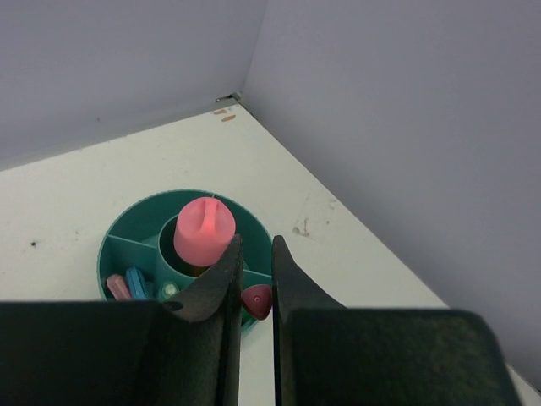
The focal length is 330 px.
<question>How far does the camera sit from the spot located at x=204, y=228?</question>
<answer>Around 22.4 centimeters.</answer>
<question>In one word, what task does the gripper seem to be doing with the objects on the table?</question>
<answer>Tidying</answer>
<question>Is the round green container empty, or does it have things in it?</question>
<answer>The round green container has several things in it.</answer>
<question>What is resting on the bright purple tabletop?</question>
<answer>The tabletop is off-white, not purple.</answer>
<question>From this vantage point, how far off is the spot located at x=257, y=301?</question>
<answer>Around 11.2 centimeters.</answer>
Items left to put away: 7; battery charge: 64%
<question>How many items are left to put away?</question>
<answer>There are 7 items left to put away.</answer>
